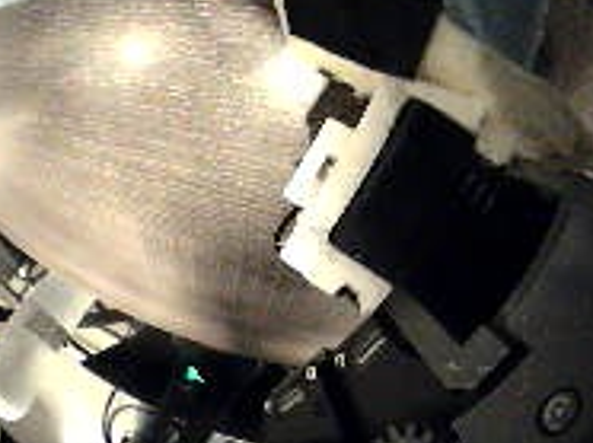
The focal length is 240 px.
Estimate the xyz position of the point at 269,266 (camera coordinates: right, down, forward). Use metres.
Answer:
(-0.011, 0.019, 0.104)

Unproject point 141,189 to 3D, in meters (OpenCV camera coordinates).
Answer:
(-0.063, -0.011, 0.085)

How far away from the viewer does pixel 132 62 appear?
0.170 feet

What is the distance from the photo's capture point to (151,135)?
68 millimetres

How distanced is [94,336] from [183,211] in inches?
202.18

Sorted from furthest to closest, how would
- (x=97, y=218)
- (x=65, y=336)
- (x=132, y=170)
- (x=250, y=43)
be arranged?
(x=65, y=336) > (x=97, y=218) > (x=132, y=170) > (x=250, y=43)

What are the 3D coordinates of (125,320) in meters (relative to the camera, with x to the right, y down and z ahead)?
(-0.345, 0.223, 0.417)

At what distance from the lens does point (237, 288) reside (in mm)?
120

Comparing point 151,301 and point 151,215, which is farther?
point 151,301

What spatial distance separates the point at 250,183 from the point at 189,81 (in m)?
0.04

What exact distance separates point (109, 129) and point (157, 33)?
0.139 feet

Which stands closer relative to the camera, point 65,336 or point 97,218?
point 97,218

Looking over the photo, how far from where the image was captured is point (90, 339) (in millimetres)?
3129

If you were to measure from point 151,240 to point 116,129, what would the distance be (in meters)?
0.06

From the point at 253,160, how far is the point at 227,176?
0.037 ft

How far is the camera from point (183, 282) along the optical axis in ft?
0.41

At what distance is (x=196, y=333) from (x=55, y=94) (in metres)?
0.19

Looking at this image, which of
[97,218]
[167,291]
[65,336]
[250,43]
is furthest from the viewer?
[65,336]

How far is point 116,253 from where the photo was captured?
0.403 feet

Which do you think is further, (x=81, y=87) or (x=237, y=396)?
(x=237, y=396)

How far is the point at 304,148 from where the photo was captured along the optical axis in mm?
67

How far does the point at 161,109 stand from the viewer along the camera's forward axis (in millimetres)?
62

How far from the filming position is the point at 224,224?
91 mm
